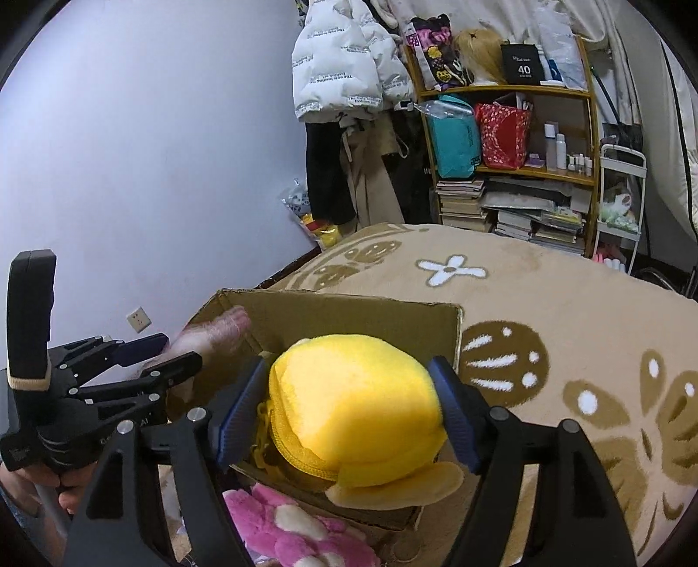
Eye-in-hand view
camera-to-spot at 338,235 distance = 1.218 meters
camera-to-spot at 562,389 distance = 0.189 meters
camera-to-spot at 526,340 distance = 0.249 meters
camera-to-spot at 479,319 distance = 0.292 meters
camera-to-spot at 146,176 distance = 0.777 meters
